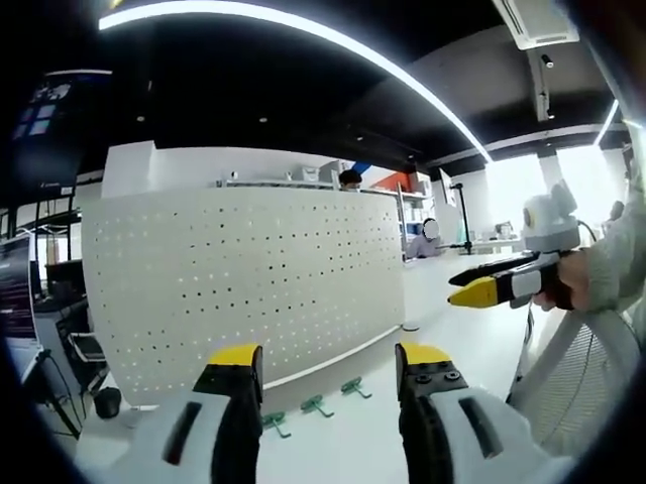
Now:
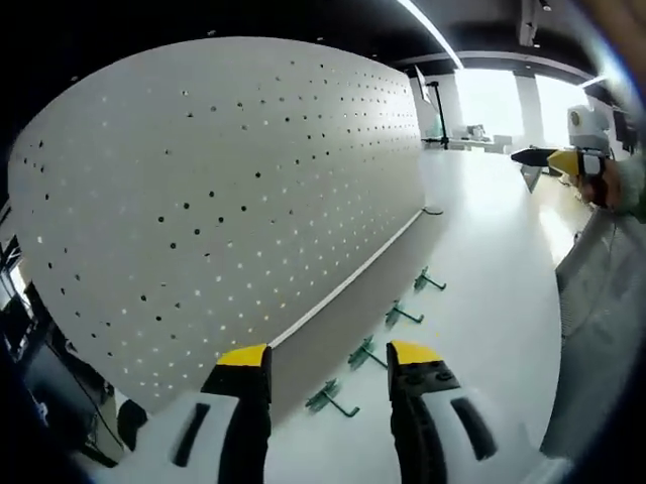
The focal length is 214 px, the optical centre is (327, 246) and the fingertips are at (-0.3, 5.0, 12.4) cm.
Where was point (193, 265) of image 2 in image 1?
[198, 325]
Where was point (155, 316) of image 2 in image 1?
[167, 344]
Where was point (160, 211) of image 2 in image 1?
[184, 290]
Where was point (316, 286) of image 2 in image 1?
[289, 363]
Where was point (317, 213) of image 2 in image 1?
[294, 314]
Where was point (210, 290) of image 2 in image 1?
[204, 344]
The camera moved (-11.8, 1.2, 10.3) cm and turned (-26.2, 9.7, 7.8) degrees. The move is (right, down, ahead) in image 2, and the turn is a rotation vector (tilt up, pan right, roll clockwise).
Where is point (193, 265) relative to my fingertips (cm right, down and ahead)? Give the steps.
Match in image 1: (198, 325)
Lens distortion: too large to triangulate
Estimated depth ≈ 16.7 cm
Right of the camera ≈ -12.2 cm
Down from the camera ≈ 1.8 cm
Offset = (right, down, depth) − fingertips = (-12.2, 1.8, 16.7) − (-0.3, 5.0, 12.4) = (-11.9, -3.2, 4.3) cm
Between the fingers? no
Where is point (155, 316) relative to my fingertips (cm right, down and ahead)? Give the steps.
Match in image 1: (167, 344)
Lens distortion: too large to triangulate
Estimated depth ≈ 14.3 cm
Right of the camera ≈ -15.9 cm
Down from the camera ≈ 6.5 cm
Offset = (right, down, depth) − fingertips = (-15.9, 6.5, 14.3) − (-0.3, 5.0, 12.4) = (-15.6, 1.5, 1.9) cm
Between the fingers? no
